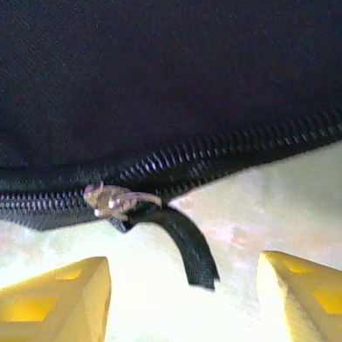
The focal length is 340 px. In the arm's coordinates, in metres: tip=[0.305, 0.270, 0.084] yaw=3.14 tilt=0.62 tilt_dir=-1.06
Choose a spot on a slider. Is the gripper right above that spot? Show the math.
Slider: at (108, 199)
Going straight down, the gripper lands at: (232, 227)
Offset right in the picture ≈ -0.011 m
Offset up in the picture ≈ 0.021 m
Picture right, in the arm's axes = (cos(yaw), sin(yaw)) = (cos(3.14), sin(3.14)) = (-1.000, 0.002)
Picture up, in the arm's axes = (-sin(yaw), cos(yaw)) = (-0.002, -1.000)
Move = offset right × picture right + offset up × picture up = -0.011 × (-1.000, 0.002) + 0.021 × (-0.002, -1.000) = (0.011, -0.021) m
Target = tip + move = (0.305, 0.270) + (0.011, -0.021) = (0.316, 0.249) m
Length of the move = √(0.011² + (-0.021)²) = 0.024 m
Lined up (within 0.02 m)? 0.024 ≥ 0.02, so no
